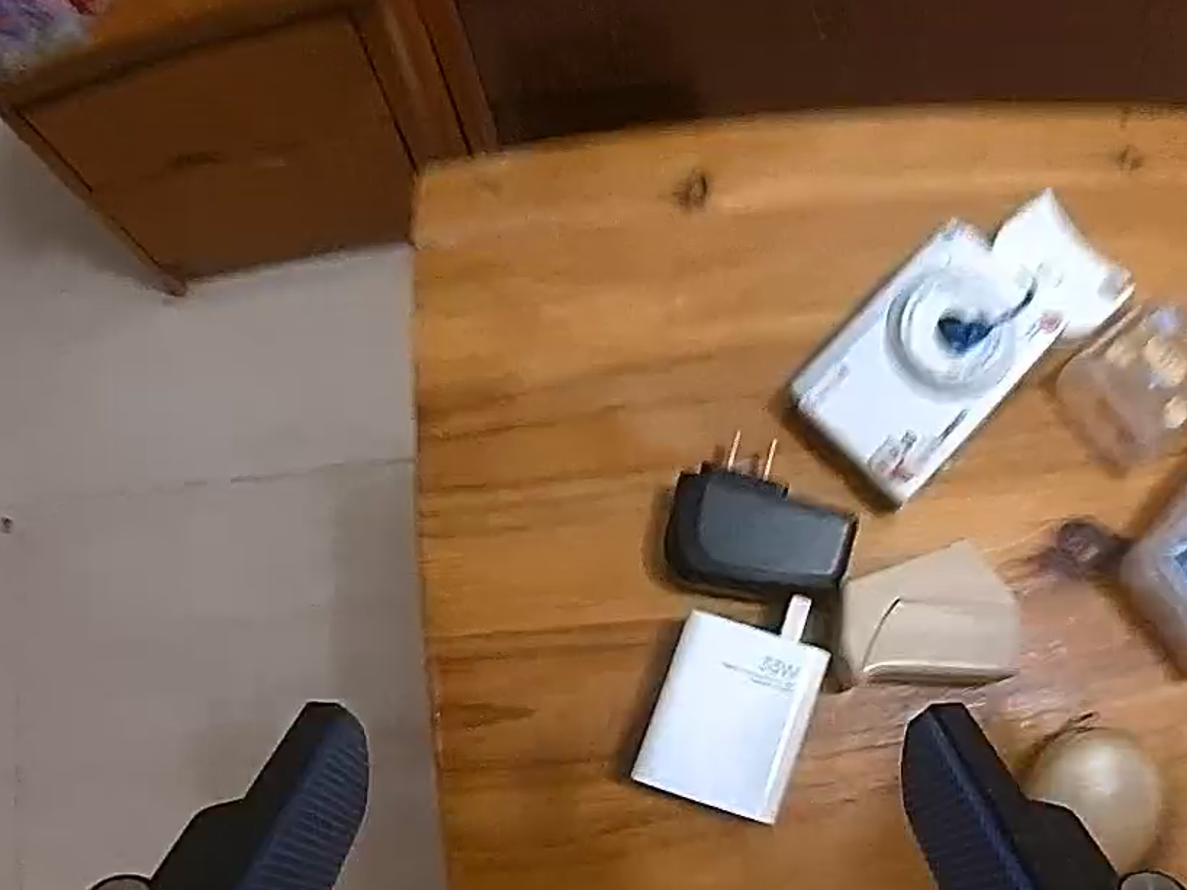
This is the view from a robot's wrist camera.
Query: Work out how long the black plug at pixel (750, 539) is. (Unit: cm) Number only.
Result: 5.8
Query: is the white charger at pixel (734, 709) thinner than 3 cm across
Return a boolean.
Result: false
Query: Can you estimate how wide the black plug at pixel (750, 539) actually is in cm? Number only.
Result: 3.7
